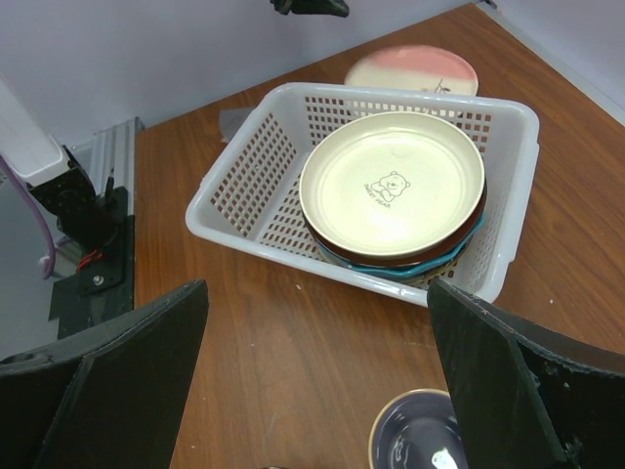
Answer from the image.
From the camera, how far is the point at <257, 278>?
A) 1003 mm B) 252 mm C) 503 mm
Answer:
C
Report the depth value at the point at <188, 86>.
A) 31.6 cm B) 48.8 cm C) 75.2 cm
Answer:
C
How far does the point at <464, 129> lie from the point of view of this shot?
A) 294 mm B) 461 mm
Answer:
B
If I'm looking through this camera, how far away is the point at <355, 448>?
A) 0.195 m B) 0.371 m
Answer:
B
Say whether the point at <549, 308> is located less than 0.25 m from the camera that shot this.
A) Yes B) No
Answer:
B
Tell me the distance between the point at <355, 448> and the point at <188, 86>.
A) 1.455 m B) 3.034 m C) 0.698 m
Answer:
C
